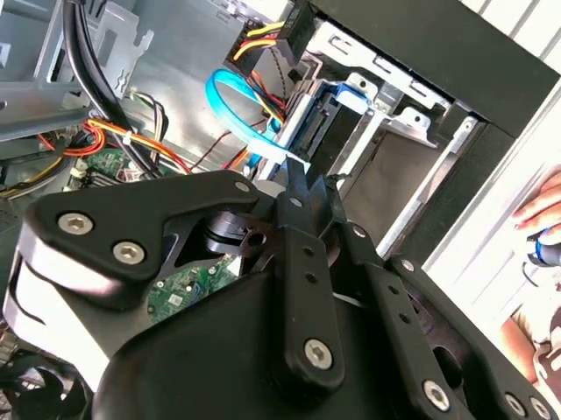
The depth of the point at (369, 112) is 19.2 cm.
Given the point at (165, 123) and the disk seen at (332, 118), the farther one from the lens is the point at (165, 123).
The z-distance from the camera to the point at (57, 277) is 6.8 cm.
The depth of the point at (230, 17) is 30.5 cm.
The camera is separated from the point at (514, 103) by 17.1 cm.
